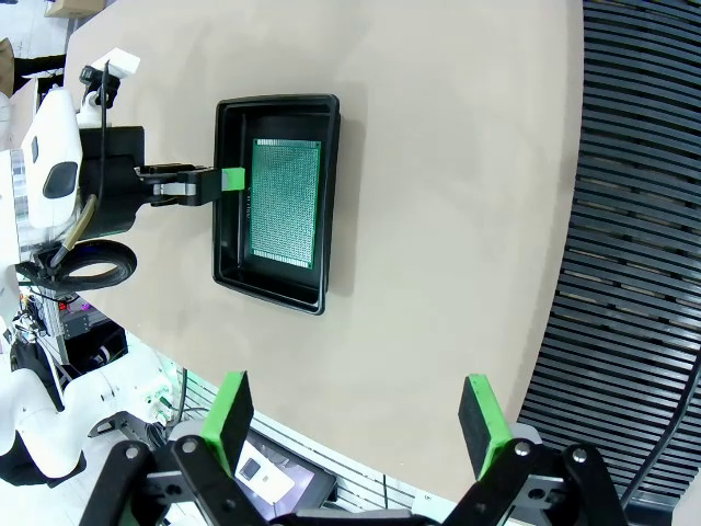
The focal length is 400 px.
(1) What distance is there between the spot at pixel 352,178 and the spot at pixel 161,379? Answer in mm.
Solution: about 746 mm
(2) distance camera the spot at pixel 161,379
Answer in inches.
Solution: about 32.6 in
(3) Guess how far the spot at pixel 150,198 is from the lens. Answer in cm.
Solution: about 29.1 cm
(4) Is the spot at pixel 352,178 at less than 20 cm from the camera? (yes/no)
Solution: no
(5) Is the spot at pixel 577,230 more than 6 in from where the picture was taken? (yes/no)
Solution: yes
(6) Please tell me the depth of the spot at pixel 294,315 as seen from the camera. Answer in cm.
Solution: about 40.2 cm
